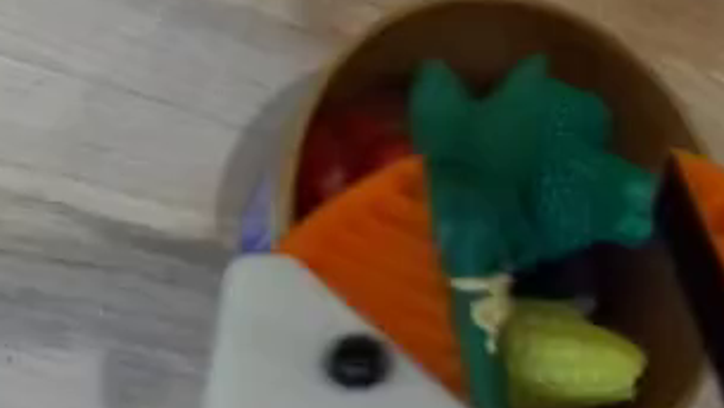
In camera coordinates, the point at x=632, y=112 has a depth of 10.8 inches.
Measured from the camera, the point at x=195, y=285 is 12.0 inches away.
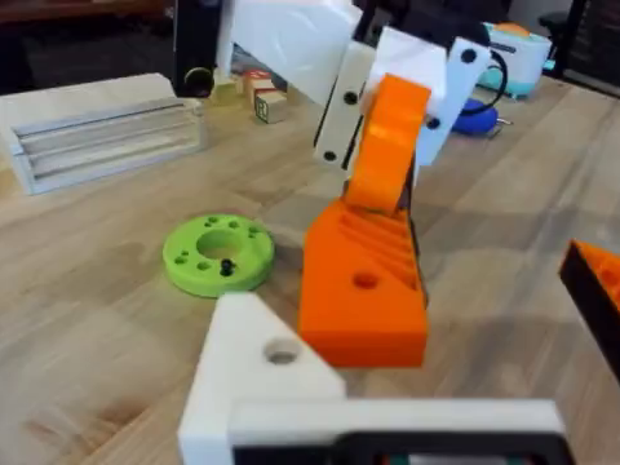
In camera coordinates, the point at x=25, y=182 has a depth of 17.8 inches.
Measured from the camera, the point at x=189, y=142 is 21.4 inches away.
